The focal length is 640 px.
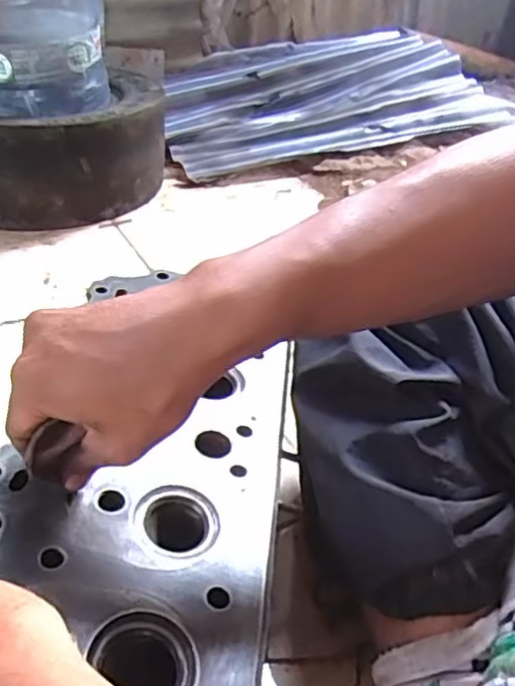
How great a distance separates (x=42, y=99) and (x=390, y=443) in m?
0.84

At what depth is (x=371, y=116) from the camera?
145.1cm

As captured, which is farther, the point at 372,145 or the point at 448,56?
the point at 448,56

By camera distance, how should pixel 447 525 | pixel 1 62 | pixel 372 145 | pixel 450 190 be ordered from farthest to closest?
pixel 372 145 > pixel 1 62 > pixel 447 525 > pixel 450 190

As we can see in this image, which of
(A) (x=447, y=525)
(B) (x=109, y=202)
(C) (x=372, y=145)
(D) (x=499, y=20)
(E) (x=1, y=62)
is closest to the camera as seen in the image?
(A) (x=447, y=525)

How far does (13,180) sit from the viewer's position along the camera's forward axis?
92.4 centimetres

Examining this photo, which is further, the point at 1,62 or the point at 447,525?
the point at 1,62

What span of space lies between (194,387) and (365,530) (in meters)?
0.14

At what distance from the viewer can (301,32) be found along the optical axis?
174.4 centimetres

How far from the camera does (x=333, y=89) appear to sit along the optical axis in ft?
4.95

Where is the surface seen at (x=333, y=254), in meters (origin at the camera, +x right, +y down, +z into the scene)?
(0.038, -0.045, 0.318)

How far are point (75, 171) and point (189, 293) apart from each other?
0.72m

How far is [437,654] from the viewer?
370 millimetres

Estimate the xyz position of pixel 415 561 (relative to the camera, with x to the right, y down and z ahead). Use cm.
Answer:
(8.7, 12.1, 37.2)

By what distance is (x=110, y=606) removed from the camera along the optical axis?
0.32 metres

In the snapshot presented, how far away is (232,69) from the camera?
145.0 centimetres

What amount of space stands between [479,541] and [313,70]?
1405 millimetres

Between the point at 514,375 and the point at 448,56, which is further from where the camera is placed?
the point at 448,56

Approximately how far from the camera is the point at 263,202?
1.16 meters

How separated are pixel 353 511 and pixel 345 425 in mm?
51

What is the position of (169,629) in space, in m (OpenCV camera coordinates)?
(-0.044, 0.139, 0.320)

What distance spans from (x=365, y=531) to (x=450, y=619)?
6.4 cm

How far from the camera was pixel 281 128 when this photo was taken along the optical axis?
1.39m
